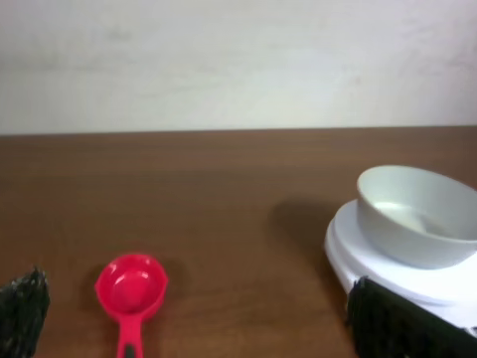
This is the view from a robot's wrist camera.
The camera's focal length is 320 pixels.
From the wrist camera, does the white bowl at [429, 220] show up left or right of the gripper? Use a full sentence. To line up with the white bowl, the gripper must shift right.
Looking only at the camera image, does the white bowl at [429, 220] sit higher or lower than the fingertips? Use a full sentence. In the camera image, the white bowl at [429, 220] appears higher than the fingertips.
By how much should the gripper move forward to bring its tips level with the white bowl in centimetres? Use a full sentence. The approach-axis offset between the TCP and the white bowl is 21.7 centimeters.
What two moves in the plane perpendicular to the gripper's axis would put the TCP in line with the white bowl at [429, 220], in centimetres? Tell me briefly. Shift 24.1 centimeters right and 11.7 centimeters down.
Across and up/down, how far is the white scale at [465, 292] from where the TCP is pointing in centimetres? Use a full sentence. To line the gripper up with the white scale, it should move 22.4 centimeters right and 13.4 centimeters down.
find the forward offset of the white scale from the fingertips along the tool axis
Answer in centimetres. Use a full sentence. Counting only the direction the gripper points, the white scale is ahead of the jaw tips by 13.2 centimeters.
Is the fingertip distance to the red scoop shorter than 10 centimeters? no
